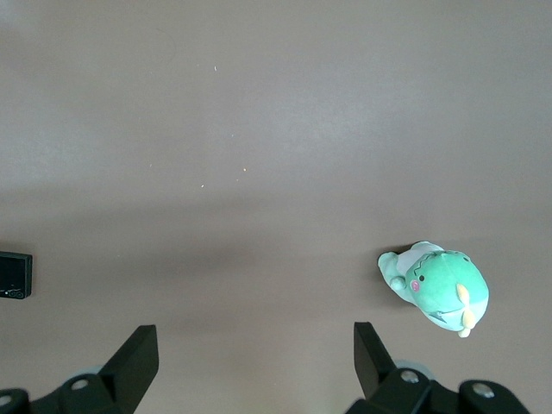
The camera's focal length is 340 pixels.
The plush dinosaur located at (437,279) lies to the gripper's right.
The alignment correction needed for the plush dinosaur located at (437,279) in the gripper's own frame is 227 mm to the right and 68 mm down.
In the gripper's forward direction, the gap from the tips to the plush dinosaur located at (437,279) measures 273 mm.
